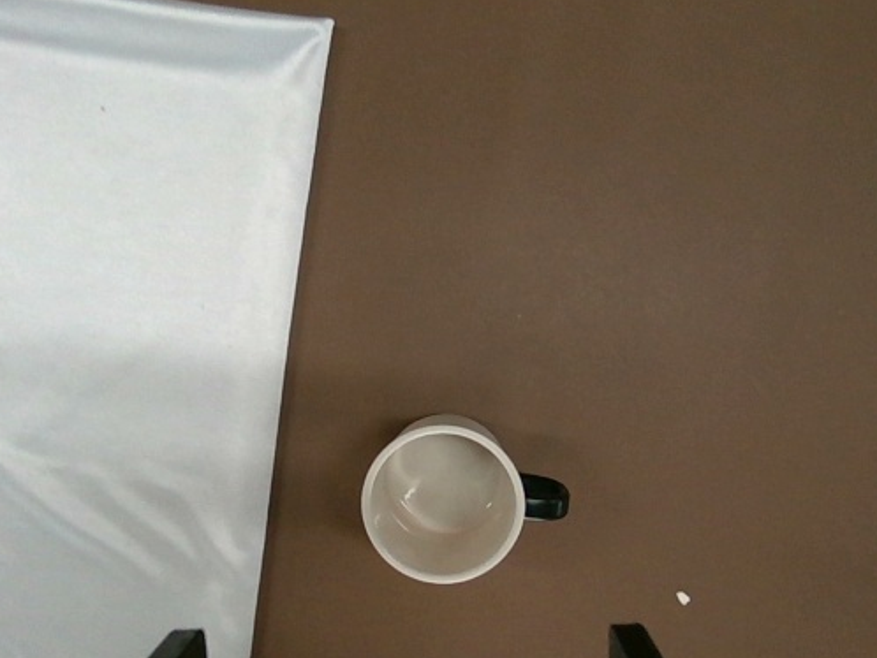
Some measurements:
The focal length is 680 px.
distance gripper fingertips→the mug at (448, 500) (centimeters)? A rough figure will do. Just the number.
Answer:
32
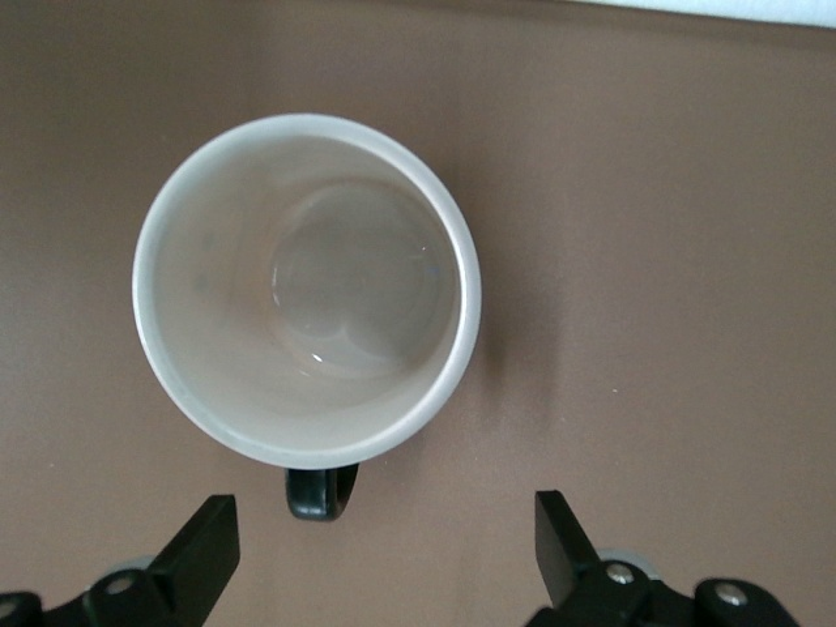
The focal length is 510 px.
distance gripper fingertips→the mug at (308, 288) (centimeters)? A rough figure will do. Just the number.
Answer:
10
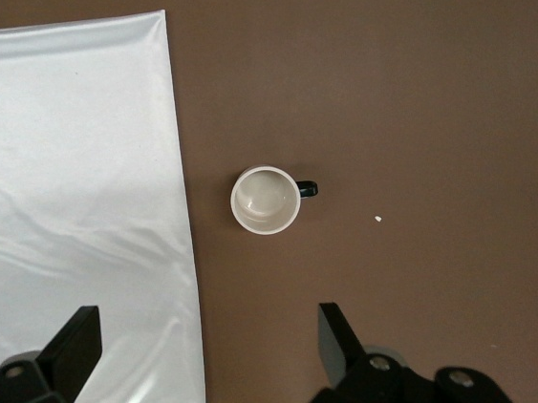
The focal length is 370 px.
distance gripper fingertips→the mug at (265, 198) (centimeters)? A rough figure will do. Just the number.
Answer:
43
